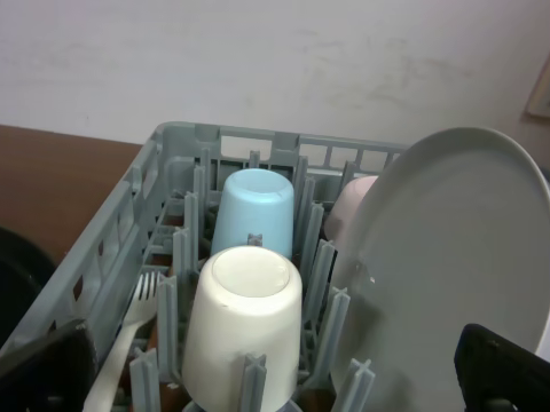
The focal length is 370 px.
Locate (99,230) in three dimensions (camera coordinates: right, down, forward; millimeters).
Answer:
(-115, 16, 241)

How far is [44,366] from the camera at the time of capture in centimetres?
7.5

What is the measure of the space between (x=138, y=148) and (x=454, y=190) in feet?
1.671

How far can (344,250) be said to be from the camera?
312 millimetres

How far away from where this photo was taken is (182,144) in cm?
43.7

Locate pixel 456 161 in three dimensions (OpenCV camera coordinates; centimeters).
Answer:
(11.6, -2.8, 23.8)

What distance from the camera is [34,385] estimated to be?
72mm

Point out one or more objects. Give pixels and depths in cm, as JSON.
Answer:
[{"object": "white cup", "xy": [245, 326], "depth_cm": 18.9}]

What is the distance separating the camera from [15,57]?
0.568m

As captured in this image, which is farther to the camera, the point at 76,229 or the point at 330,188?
the point at 330,188

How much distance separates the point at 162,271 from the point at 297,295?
0.576 ft

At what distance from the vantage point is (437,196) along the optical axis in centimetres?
25.0

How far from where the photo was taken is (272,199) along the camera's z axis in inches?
11.38

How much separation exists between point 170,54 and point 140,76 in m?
0.061

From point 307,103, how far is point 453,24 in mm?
227

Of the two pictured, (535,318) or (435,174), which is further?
(435,174)

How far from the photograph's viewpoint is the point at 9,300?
0.991 ft

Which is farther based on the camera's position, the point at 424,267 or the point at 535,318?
the point at 424,267
